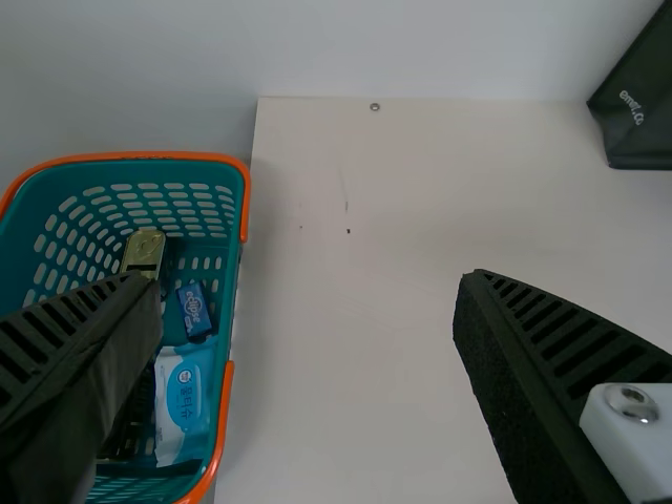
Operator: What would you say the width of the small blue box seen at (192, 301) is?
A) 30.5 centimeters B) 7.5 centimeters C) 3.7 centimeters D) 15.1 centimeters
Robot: C)
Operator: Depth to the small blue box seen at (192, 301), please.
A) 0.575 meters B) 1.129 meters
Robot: A)
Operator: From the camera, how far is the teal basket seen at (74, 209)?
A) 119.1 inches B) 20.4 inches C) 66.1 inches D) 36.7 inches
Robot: B)
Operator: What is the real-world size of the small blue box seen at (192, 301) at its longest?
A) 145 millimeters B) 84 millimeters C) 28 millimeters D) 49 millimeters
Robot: B)
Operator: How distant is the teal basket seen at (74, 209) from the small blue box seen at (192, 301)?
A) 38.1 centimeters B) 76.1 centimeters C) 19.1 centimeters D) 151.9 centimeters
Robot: C)
